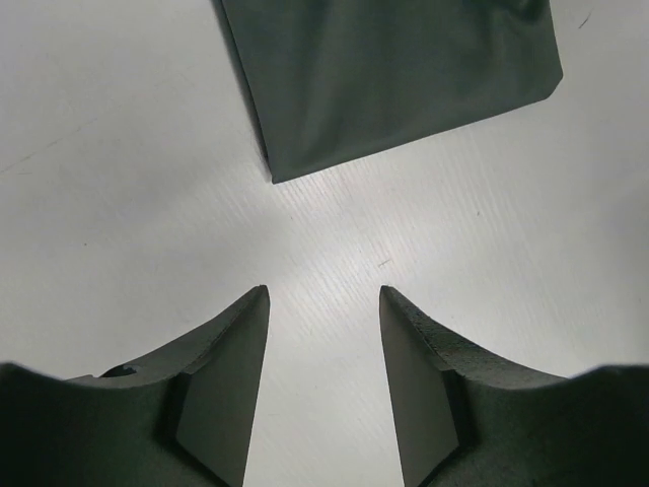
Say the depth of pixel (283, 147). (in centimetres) Approx. 25.0 cm.
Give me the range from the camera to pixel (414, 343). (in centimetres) Approx. 9.2 cm.
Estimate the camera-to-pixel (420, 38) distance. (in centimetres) Approx. 25.4 cm.
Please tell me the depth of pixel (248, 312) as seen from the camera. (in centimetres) Approx. 11.5 cm.
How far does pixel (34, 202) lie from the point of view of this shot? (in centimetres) Approx. 22.8 cm.
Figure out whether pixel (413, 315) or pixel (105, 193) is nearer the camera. Pixel (413, 315).
